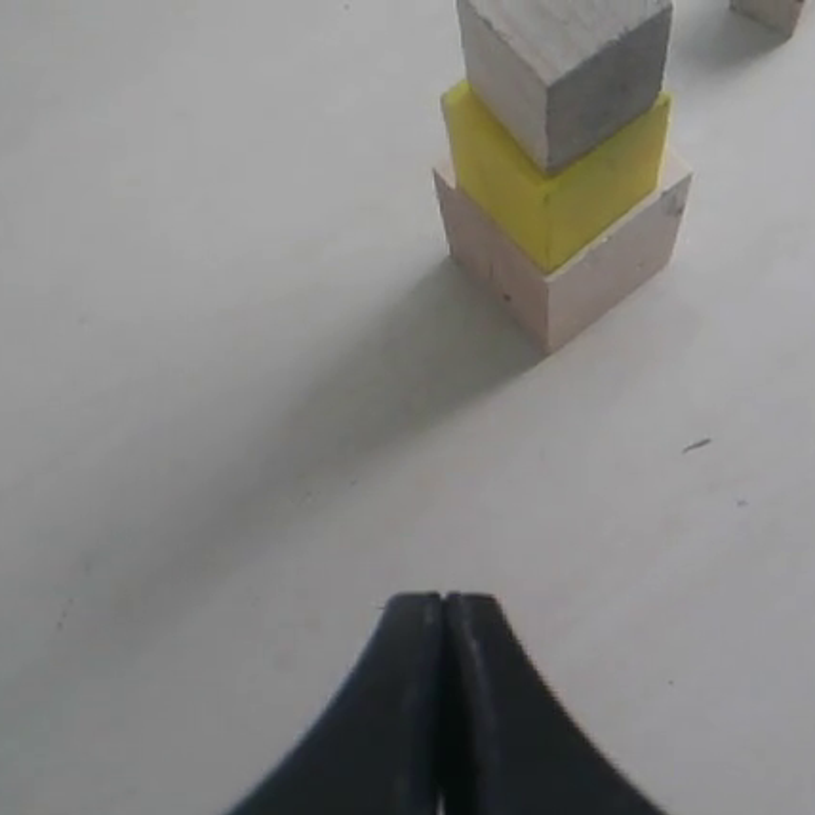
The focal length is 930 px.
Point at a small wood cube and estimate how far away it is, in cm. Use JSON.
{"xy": [556, 303], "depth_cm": 41.0}
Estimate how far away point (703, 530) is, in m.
0.42
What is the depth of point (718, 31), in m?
0.51
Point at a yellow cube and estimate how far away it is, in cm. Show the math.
Position in the image: (553, 218)
Opposite edges: (457, 174), (655, 185)
Apparent size = √((655 - 457)² + (185 - 174)²) = 198 px
Real size ≈ 8.1 cm
Distance from the camera = focal length × real size / apparent size = 930 × 8.1 / 198 = 38.0 cm
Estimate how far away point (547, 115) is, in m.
0.30
